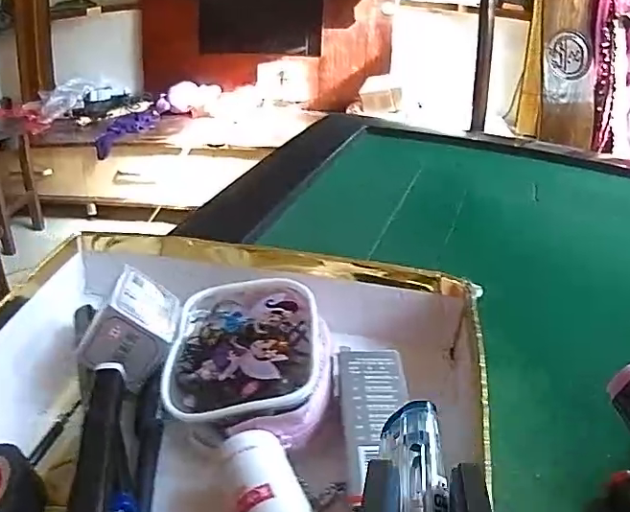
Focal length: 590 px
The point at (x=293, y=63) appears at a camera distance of 225 cm.
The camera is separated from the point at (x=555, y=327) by 33 cm.
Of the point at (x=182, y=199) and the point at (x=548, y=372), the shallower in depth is the point at (x=548, y=372).
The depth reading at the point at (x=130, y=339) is 25 cm.
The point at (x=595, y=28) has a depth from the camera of 103 cm.
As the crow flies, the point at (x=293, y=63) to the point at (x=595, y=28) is 141 cm.
